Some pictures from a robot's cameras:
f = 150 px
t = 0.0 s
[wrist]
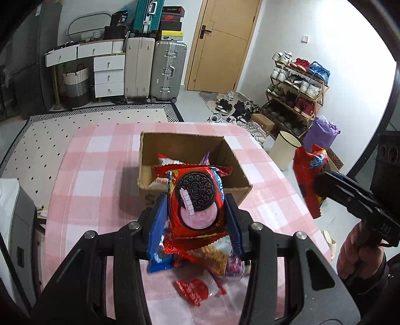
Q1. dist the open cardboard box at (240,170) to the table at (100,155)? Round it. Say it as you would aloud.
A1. thirty-seven centimetres

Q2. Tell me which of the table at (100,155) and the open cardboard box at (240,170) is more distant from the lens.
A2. the table

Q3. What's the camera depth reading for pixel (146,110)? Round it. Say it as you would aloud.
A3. one hundred fifty-one centimetres

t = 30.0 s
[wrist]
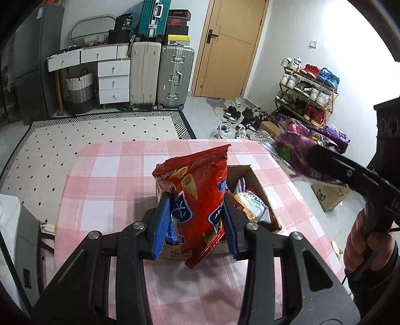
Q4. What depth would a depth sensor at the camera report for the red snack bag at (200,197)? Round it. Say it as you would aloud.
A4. ten centimetres

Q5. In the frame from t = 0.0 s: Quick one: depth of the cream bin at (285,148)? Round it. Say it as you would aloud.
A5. one hundred ten centimetres

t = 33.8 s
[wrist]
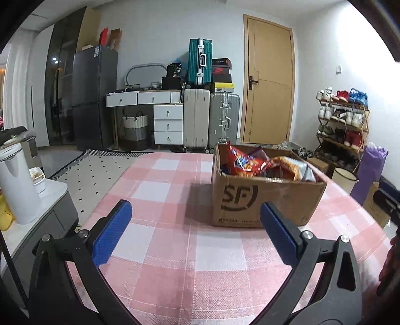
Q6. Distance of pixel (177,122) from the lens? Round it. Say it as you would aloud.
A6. one hundred seventy-seven centimetres

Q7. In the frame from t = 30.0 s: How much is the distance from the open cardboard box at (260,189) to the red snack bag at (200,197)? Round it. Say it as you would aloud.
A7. twenty-six centimetres

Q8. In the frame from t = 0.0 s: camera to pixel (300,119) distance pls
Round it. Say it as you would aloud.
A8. one hundred forty-six centimetres

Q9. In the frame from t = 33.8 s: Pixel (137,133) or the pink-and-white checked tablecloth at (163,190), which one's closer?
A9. the pink-and-white checked tablecloth at (163,190)

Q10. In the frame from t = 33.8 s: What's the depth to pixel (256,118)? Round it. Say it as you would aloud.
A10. two hundred thirty centimetres

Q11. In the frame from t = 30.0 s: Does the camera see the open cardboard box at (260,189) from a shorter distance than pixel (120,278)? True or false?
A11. false

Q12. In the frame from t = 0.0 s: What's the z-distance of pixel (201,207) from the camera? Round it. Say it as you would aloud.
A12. eleven centimetres

